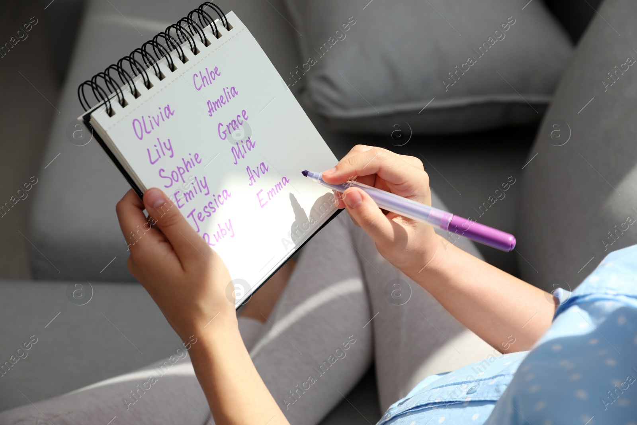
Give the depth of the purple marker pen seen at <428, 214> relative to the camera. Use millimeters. 382 mm
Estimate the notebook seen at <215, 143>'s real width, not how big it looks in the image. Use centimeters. 12.7 cm
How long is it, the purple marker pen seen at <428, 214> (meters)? 0.154 m
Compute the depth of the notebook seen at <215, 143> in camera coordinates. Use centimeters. 38.1 cm
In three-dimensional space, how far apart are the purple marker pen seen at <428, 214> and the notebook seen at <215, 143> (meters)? 0.155 m
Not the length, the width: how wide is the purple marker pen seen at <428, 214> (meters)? 0.011 m
